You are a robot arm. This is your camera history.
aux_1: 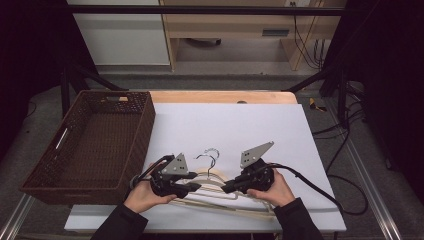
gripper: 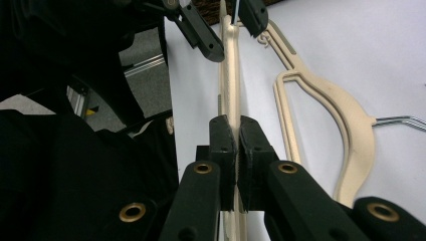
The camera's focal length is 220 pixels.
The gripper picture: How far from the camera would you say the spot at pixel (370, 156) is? Roughly 0.184m
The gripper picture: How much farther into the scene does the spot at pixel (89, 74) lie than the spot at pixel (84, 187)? Roughly 0.166m
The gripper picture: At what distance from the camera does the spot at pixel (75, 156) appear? Roughly 0.289m
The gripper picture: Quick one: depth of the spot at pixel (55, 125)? Roughly 0.336m
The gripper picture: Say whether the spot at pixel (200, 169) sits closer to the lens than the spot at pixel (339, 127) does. Yep
